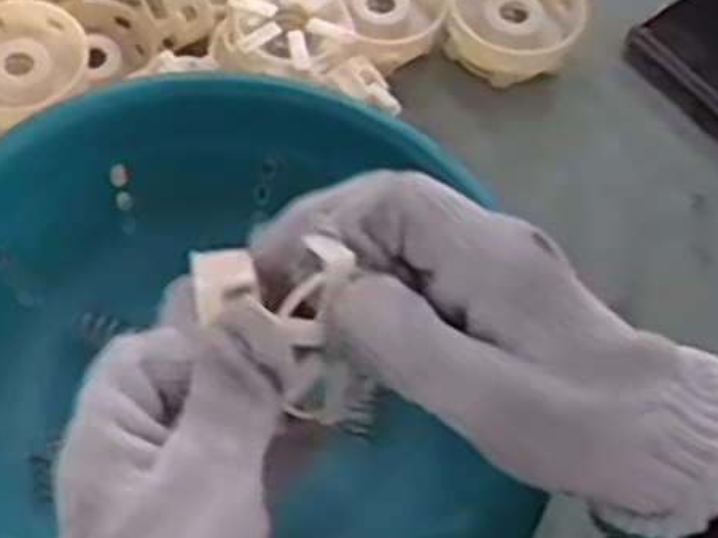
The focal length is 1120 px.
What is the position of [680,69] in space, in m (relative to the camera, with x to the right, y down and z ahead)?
(0.159, -0.102, 0.623)

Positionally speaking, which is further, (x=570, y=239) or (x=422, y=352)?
(x=570, y=239)

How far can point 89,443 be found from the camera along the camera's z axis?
1.092 feet

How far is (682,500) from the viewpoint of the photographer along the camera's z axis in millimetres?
363

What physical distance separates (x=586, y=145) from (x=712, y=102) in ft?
0.21

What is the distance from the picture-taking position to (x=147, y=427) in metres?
0.34

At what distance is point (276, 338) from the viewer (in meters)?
0.34

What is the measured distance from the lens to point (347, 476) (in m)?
0.51

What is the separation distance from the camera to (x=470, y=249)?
0.35 meters

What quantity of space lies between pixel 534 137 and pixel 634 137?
4.9cm

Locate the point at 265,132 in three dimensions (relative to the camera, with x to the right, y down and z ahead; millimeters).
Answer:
(-45, -64, 527)

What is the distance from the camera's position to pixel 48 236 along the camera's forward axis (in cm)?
51.5

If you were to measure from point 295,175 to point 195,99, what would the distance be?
0.210 feet

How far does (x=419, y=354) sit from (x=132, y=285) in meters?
0.25

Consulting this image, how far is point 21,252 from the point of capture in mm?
504

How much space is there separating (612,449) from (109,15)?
38.7 centimetres

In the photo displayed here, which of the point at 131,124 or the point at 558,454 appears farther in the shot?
the point at 131,124

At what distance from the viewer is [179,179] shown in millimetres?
542

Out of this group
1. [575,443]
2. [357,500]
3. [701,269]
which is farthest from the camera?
[701,269]

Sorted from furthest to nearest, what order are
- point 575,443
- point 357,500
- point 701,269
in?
point 701,269 > point 357,500 > point 575,443

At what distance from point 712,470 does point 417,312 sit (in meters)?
0.10

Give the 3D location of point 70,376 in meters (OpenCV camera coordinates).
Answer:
(-0.140, 0.053, 0.531)
